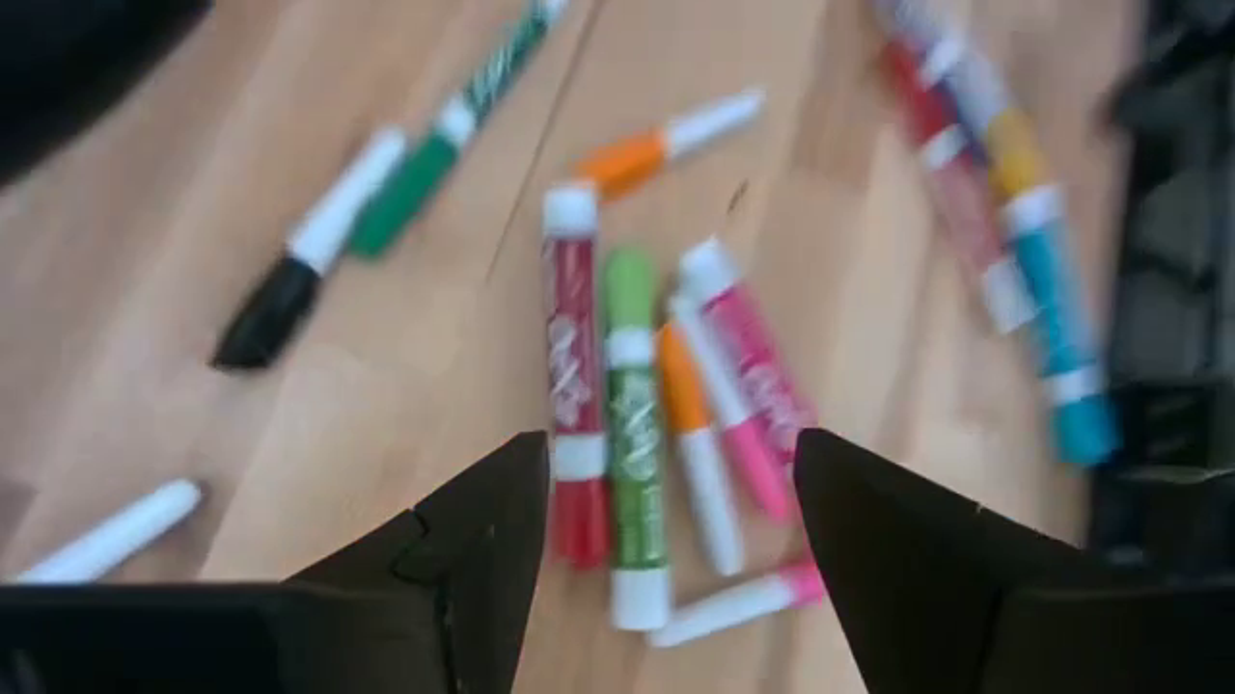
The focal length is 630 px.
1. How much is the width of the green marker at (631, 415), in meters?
0.017 m
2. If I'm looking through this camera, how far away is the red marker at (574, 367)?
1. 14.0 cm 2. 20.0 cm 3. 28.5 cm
2
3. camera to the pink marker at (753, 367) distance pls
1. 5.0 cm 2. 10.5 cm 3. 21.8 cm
3
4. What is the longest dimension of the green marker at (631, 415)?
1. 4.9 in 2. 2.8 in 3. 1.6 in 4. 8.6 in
1
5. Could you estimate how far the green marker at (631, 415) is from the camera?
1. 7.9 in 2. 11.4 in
1
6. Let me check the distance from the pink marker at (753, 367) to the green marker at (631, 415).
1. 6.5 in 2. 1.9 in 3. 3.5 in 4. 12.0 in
2
